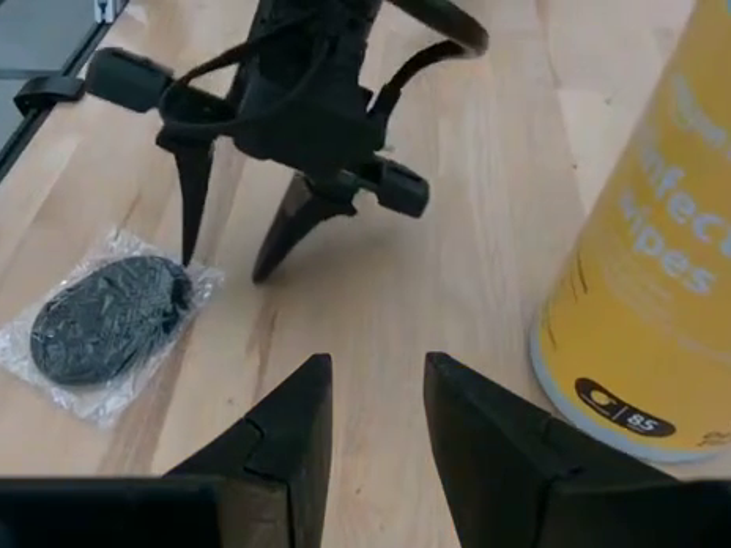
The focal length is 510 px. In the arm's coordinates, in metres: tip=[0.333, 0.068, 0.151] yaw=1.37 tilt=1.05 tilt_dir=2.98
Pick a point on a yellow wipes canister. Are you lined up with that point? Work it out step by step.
Yellow wipes canister: pixel (679, 347)
Going straight down, the gripper lands at: (377, 542)
Offset right in the picture ≈ 0.106 m
Offset up in the picture ≈ 0.039 m
Picture right, in the arm's axes = (cos(yaw), sin(yaw)) = (cos(1.37), sin(1.37)) = (0.199, 0.980)
Picture up, in the arm's axes = (-sin(yaw), cos(yaw)) = (-0.980, 0.199)
Move = offset right · picture right + offset up · picture up = 0.106 · (0.199, 0.980) + 0.039 · (-0.980, 0.199) = (-0.017, 0.112) m
Goal = tip + move = (0.333, 0.068) + (-0.017, 0.112) = (0.316, 0.180) m
Distance to move = √((-0.017)² + 0.112²) = 0.113 m
Lined up (within 0.02 m)? 0.113 ≥ 0.02, so no
